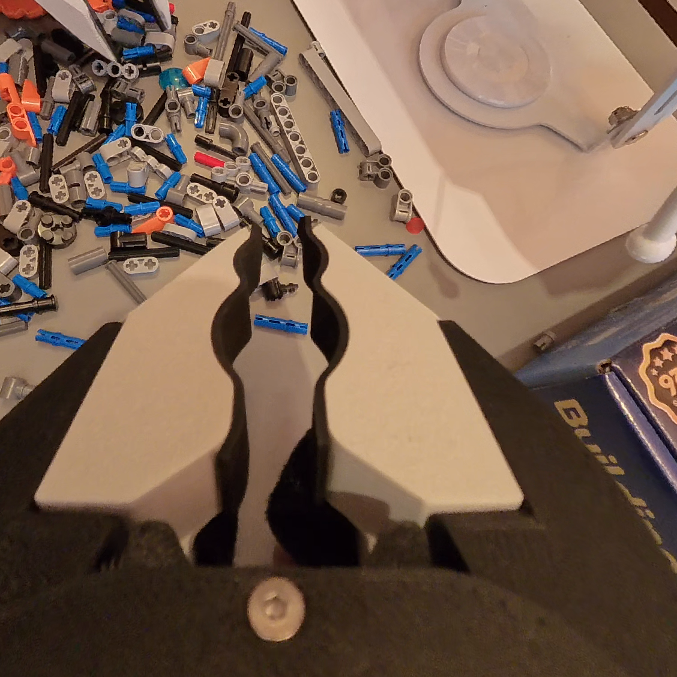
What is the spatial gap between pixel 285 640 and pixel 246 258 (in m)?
0.081

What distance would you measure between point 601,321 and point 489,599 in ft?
0.689

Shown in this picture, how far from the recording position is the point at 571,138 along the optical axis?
260 millimetres

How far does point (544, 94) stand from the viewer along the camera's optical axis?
26.5 centimetres

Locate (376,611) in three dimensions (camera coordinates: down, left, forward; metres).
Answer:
(0.027, -0.003, 0.054)

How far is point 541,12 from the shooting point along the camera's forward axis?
284 mm

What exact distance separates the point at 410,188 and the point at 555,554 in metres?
0.203

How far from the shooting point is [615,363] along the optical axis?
0.175 metres

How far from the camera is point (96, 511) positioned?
0.063 m

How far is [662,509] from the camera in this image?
17.9cm

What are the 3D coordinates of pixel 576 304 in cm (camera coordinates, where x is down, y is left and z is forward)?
(-2.0, -11.1, 24.8)

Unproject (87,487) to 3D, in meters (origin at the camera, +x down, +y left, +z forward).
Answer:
(0.019, 0.034, 0.064)

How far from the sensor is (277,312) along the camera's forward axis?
0.709 ft

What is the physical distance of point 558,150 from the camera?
26.3cm

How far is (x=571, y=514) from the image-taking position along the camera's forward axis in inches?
2.76
